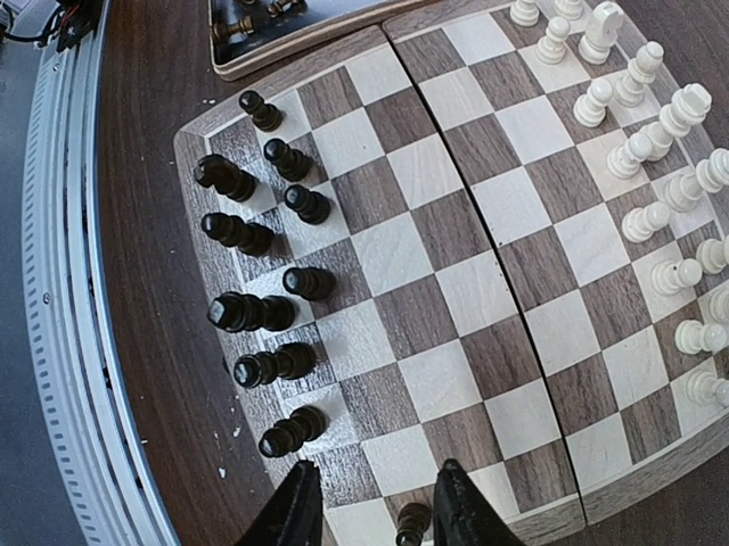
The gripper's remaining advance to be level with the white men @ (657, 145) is 3.5 inches.
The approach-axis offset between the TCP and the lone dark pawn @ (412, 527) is 0.9 inches.
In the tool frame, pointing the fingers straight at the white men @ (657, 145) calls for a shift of 5.1 inches right and 3.3 inches up.
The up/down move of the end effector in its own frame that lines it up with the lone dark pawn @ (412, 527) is 2.8 inches down.
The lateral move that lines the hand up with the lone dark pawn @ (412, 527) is 0.7 inches right.
